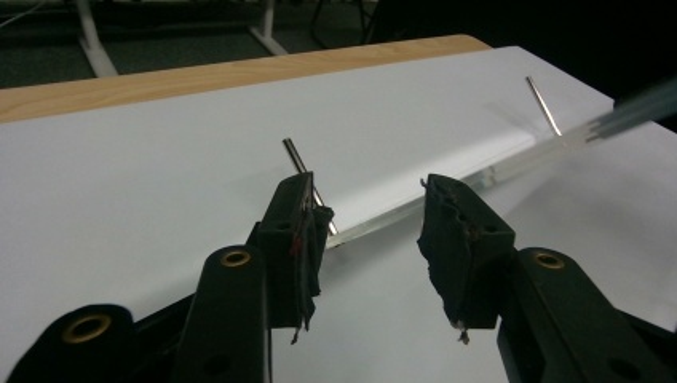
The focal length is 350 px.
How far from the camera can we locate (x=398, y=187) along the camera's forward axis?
270 mm

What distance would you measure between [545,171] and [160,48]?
1689 millimetres

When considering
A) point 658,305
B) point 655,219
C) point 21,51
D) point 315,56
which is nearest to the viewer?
point 658,305

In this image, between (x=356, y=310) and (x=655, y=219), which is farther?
(x=655, y=219)

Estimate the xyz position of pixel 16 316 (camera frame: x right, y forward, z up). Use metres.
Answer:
(-0.142, 0.152, -0.055)

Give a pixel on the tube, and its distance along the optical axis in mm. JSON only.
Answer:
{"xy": [479, 176], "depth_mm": 304}

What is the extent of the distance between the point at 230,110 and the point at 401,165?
151 mm

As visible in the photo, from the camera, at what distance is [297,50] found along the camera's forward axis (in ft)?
5.865

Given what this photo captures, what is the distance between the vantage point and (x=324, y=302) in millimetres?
188

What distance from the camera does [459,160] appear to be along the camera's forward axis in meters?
0.315

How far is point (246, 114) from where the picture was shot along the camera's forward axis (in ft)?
0.965

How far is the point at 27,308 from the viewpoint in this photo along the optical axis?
0.155 metres

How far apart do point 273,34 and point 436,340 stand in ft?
6.437

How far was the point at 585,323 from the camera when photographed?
2.00 inches

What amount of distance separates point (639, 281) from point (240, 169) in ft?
1.001

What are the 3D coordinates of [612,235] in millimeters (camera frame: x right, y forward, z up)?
(229, 288, -37)

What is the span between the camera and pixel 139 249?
0.186 m

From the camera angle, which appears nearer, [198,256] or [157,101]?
[198,256]
